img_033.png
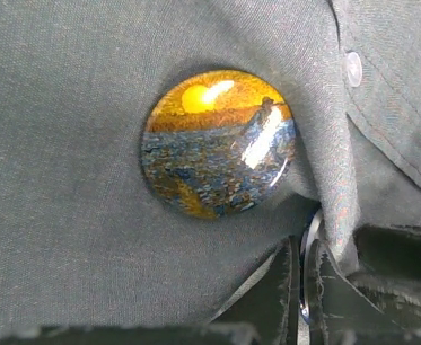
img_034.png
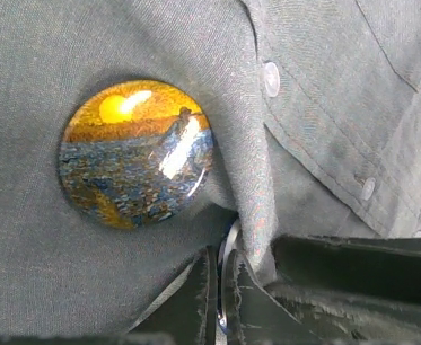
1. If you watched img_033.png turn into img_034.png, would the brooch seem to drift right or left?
left
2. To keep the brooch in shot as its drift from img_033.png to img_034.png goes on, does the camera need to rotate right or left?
left
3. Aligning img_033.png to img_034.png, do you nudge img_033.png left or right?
left
